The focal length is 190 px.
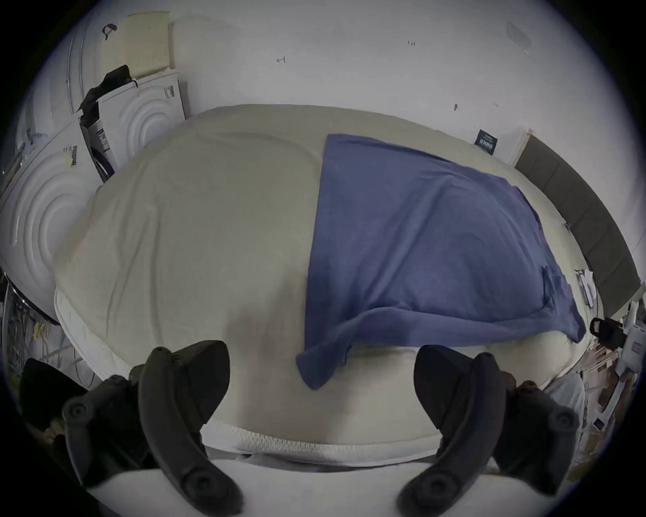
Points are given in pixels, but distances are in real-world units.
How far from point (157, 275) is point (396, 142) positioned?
60.3 centimetres

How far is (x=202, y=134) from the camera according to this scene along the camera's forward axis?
44.7 centimetres

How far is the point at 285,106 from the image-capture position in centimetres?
74.2

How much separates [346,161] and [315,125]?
0.265 meters

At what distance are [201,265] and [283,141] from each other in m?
0.334

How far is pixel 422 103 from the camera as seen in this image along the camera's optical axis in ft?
2.330

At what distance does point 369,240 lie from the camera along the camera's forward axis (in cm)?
22.2

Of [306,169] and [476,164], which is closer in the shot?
[306,169]

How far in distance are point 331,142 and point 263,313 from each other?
37.8 centimetres

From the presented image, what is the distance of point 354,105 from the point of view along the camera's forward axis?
78.8 centimetres

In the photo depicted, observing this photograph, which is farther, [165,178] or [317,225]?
[165,178]

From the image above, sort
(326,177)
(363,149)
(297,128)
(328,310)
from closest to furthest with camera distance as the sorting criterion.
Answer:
1. (328,310)
2. (326,177)
3. (363,149)
4. (297,128)

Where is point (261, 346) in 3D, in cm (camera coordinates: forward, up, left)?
(15.6, -8.0, 5.7)

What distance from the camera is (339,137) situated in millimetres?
398

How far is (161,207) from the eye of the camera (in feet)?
0.792

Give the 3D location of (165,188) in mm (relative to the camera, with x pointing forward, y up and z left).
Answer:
(271, 138, 308)

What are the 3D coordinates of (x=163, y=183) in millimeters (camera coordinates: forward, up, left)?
(279, 154, 327)

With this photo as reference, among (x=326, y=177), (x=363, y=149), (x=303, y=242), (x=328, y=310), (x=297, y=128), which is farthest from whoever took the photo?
(x=297, y=128)

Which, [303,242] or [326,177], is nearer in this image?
[303,242]

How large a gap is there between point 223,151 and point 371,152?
0.326 metres

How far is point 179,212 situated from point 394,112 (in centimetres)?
109.2

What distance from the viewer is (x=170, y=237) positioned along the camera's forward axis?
21.1 centimetres

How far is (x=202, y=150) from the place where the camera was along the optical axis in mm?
362
